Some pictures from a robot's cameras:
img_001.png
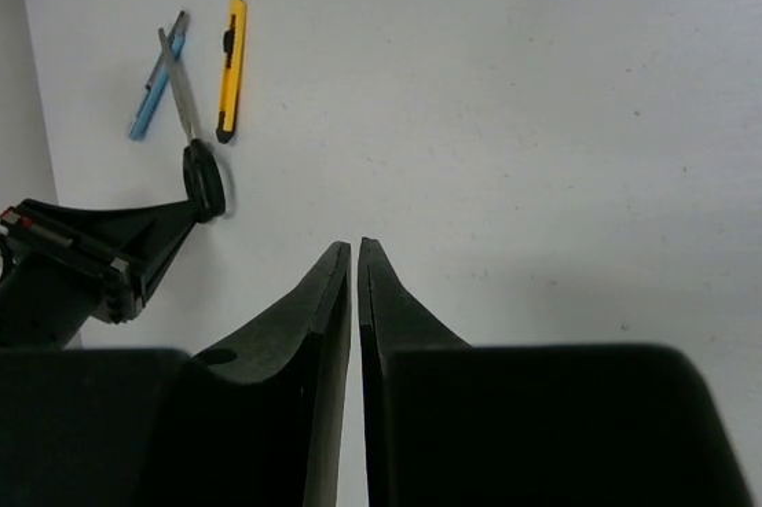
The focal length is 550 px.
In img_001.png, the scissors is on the left.
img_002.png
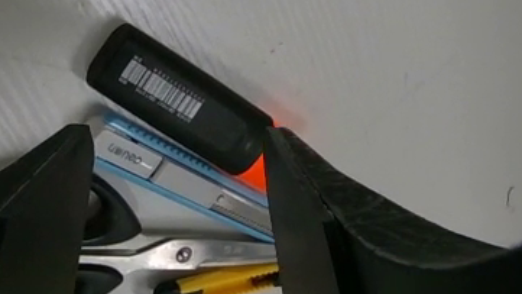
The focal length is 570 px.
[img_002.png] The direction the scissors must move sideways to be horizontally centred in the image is right.
